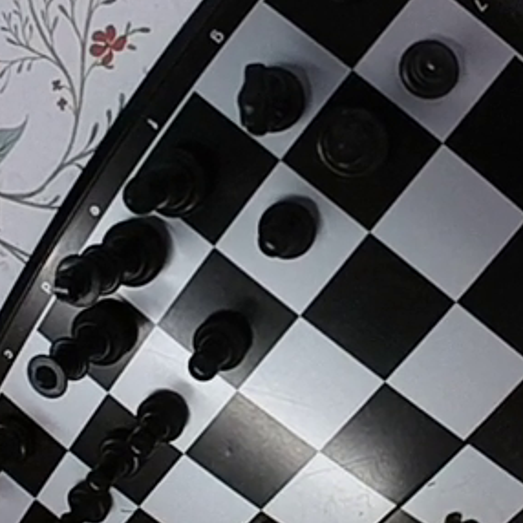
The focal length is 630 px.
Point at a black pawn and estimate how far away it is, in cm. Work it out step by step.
Location: (222, 342)
Opposite edges: (200, 329), (236, 365)
Apparent span = √((236 - 200)² + (365 - 329)²) = 51 px
Actual span ≈ 1.5 cm
Distance from the camera = focal length · actual span / apparent span = 630 · 1.5 / 51 = 18.5 cm
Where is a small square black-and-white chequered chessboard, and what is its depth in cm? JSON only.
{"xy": [511, 339], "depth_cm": 17.4}
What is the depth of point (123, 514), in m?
0.196
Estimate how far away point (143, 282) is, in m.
0.174
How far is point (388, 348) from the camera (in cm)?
17.7
